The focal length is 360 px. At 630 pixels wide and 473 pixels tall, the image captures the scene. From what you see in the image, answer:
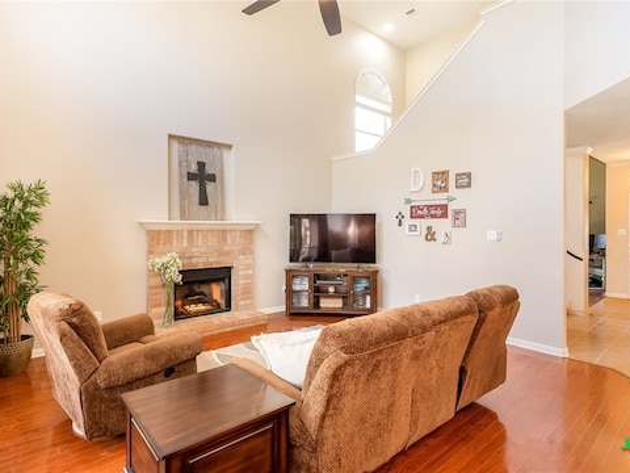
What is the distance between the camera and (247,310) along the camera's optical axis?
17.8 feet

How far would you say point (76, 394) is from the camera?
2175 millimetres

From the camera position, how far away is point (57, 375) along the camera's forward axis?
2.42m

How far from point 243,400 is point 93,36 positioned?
179 inches

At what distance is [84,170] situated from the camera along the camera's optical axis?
4.11 metres

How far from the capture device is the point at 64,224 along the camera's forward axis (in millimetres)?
3969

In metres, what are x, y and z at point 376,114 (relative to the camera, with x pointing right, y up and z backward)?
(1.25, 2.52, -7.59)

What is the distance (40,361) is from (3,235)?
138 cm

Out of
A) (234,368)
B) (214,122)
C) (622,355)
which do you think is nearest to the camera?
(234,368)

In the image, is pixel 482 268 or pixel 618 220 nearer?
pixel 482 268

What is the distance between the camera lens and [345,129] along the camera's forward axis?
6.86 meters

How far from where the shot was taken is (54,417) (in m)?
2.62

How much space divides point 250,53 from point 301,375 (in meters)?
5.07

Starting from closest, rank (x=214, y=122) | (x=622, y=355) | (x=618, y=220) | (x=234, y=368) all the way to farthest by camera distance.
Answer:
(x=234, y=368) < (x=622, y=355) < (x=214, y=122) < (x=618, y=220)

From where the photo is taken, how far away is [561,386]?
327 cm

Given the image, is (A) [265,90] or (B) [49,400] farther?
(A) [265,90]

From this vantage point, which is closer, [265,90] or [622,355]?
[622,355]

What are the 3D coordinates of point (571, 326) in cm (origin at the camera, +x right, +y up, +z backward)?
(362, -127, -527)

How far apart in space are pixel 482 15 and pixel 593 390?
431 cm

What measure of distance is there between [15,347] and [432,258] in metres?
4.95

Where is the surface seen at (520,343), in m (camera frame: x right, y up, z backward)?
(2.44, -1.27, -4.41)

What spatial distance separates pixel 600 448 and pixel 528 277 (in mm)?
2241

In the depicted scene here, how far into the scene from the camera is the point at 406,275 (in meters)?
5.64
